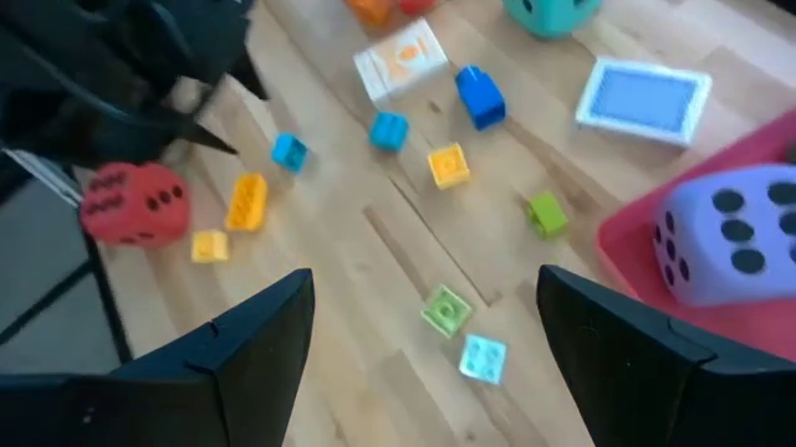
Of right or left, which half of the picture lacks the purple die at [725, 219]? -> left
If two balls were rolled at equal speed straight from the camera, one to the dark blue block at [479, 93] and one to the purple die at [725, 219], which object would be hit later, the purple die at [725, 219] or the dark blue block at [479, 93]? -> the dark blue block
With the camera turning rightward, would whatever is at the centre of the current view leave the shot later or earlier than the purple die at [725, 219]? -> earlier
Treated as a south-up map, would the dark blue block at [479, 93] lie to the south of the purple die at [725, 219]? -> yes
